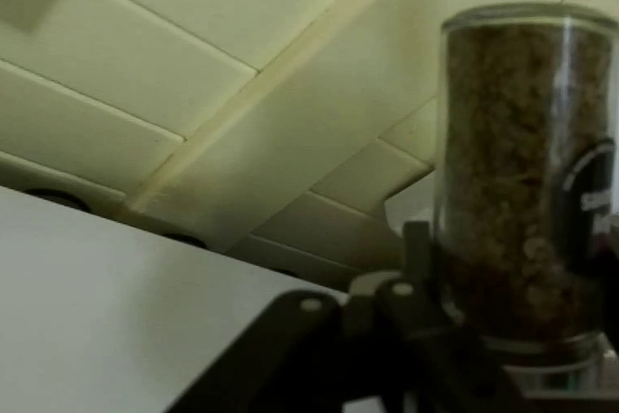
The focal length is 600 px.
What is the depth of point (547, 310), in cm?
13.1
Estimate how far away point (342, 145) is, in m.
0.46
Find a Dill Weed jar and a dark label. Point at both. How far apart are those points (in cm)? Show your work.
Dill Weed jar: at (531, 54), depth ≈ 12.5 cm
Dark label: at (581, 197), depth ≈ 13.1 cm
Difference in the image plane ≈ 3.2 cm
Depth difference = 13.1 − 12.5 = 0.6 cm
Straight-line distance = √(difference in the image plane² + depth difference²) = √(3.2² + 0.6²) = 3.3 cm
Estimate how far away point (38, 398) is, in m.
0.31
